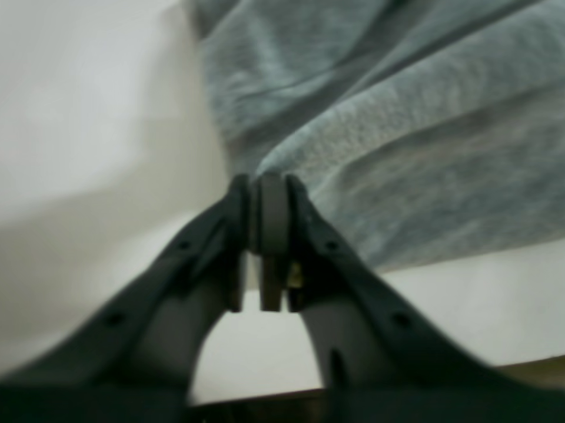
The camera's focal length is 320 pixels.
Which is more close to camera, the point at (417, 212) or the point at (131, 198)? The point at (417, 212)
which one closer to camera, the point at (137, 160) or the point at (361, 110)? The point at (361, 110)
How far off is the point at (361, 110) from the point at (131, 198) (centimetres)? 13.8 centimeters
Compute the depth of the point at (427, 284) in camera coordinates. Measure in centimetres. 18.1 centimeters
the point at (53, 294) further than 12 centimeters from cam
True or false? True
